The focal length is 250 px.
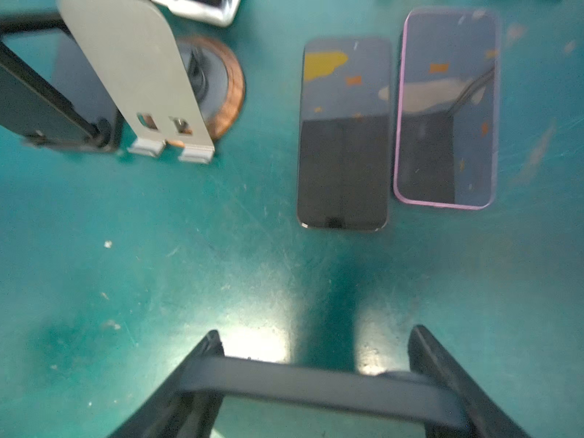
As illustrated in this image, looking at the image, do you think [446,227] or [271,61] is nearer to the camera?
[446,227]

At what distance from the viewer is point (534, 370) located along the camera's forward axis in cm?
16.6

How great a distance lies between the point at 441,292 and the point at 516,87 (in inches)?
6.35

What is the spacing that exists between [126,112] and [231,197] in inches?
3.83

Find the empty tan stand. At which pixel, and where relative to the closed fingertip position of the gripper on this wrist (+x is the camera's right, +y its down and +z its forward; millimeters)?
(136, 68), offset (-102, -132, 57)

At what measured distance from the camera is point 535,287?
0.168 m

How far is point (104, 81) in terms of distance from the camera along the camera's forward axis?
171mm

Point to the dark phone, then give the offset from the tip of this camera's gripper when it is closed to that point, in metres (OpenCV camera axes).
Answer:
[317, 379], offset (0.000, -0.008, -0.036)

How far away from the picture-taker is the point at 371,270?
0.613 feet

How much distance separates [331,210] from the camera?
0.625 feet

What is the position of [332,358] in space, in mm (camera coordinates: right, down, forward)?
(31, 96, 188)

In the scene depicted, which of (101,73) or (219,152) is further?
(219,152)

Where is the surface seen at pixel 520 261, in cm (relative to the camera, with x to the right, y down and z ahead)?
(16.8, 2.9, 17.1)

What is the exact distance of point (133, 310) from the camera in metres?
0.215

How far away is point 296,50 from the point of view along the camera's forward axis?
0.677ft

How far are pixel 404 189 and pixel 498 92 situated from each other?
10.5cm

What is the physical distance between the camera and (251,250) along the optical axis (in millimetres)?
202

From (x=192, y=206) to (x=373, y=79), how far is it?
7.08 inches

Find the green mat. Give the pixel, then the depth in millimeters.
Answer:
[72,265], 226 millimeters

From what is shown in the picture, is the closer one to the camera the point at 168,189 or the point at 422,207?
the point at 422,207
